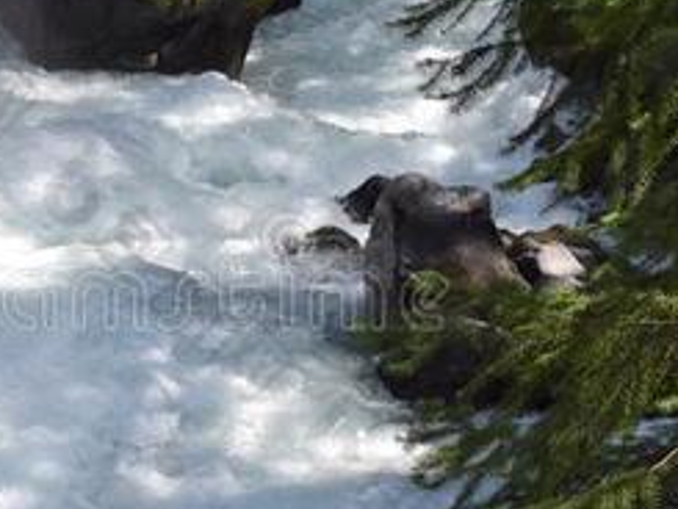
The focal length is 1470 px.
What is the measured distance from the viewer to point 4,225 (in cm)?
1175

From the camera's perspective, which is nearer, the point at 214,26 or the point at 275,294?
the point at 275,294

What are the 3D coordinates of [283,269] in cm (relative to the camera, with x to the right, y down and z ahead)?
(-44, 12, 1169)

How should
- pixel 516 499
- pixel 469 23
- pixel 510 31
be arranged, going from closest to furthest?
pixel 516 499 → pixel 510 31 → pixel 469 23

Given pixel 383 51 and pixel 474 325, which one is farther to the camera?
pixel 383 51

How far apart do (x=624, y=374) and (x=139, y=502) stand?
5415 mm

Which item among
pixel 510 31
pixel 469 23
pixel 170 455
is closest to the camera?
pixel 510 31

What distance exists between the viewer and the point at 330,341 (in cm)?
1081

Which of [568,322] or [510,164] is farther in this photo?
[510,164]

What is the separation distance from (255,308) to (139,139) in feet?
10.0

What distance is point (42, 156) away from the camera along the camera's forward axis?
12.9m

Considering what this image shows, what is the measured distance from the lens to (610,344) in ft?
12.8

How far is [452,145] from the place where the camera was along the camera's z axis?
1470 cm

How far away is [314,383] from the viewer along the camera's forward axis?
33.8ft

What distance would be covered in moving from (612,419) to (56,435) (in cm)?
594

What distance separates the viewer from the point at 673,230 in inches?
155

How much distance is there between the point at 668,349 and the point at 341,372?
6.73 metres

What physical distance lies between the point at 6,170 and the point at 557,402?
367 inches

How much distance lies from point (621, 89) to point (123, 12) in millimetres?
11095

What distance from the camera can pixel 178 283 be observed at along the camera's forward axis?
11.2 meters

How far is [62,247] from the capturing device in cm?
1150

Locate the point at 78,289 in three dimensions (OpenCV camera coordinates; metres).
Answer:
(-1.95, 0.26, 10.87)

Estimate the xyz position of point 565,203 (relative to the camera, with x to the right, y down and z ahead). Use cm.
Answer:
(204, -47, 1367)
